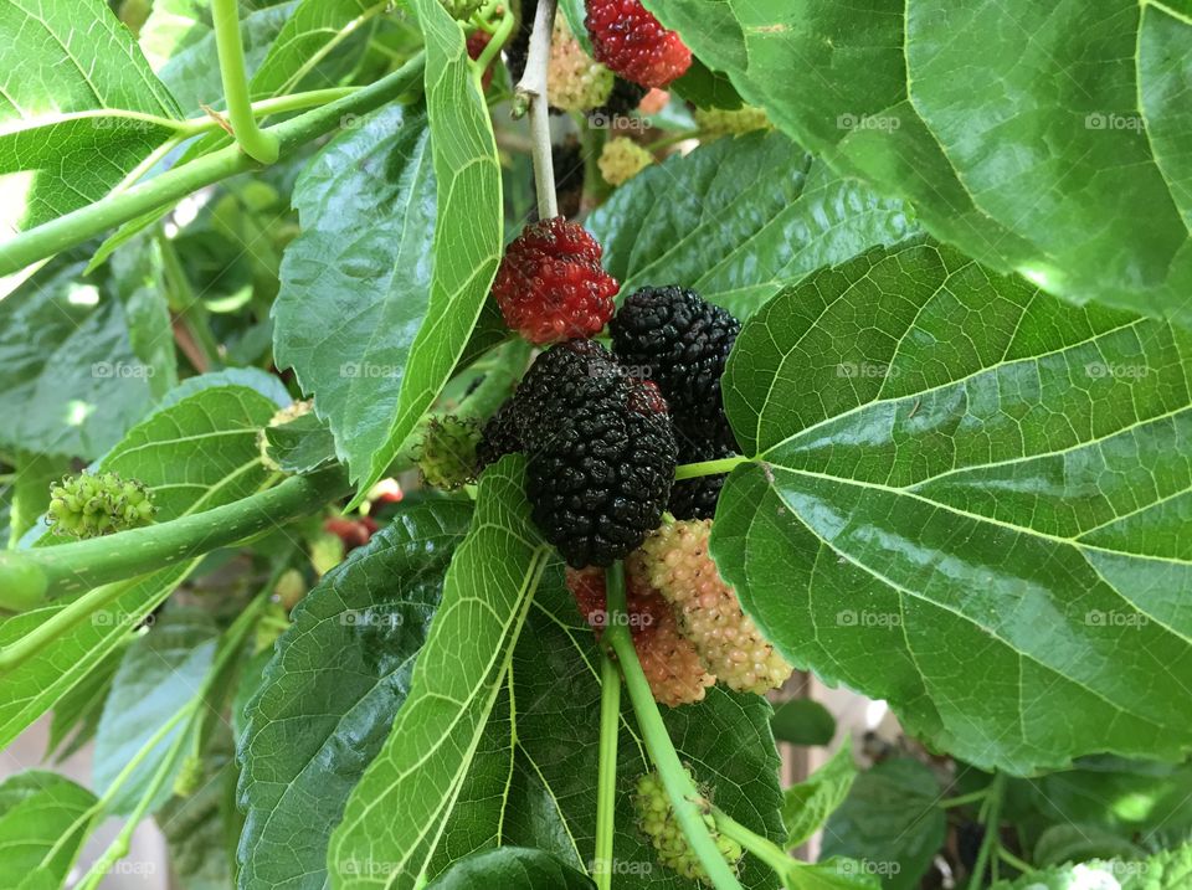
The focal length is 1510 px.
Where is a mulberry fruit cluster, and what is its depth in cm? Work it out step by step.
Location: (683, 377)
Edges: (663, 288), (710, 516)
Size in pixels = √((710 − 663)² + (516 − 288)²) = 233 px
Real size ≈ 2.9 cm
Depth = focal length × real size ÷ size in pixels = 1510 × 2.9 ÷ 233 = 18.8 cm
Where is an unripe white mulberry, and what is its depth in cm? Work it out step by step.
Location: (707, 607)
Edges: (653, 533), (767, 689)
Size in pixels = √((767 − 653)² + (689 − 533)²) = 193 px
Real size ≈ 2.2 cm
Depth = focal length × real size ÷ size in pixels = 1510 × 2.2 ÷ 193 = 17.2 cm
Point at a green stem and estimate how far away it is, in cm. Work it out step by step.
Location: (175, 747)
Edges: (86, 889), (267, 586)
Size in pixels = √((267 − 86)² + (889 − 586)²) = 353 px
Real size ≈ 6.0 cm
Depth = focal length × real size ÷ size in pixels = 1510 × 6.0 ÷ 353 = 25.7 cm
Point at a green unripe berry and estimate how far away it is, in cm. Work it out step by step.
Location: (673, 833)
Edges: (636, 792), (734, 864)
Size in pixels = √((734 − 636)² + (864 − 792)²) = 122 px
Real size ≈ 1.3 cm
Depth = focal length × real size ÷ size in pixels = 1510 × 1.3 ÷ 122 = 16.1 cm
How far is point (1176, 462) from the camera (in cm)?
14.9
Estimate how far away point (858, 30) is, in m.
0.137
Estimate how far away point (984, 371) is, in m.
0.158
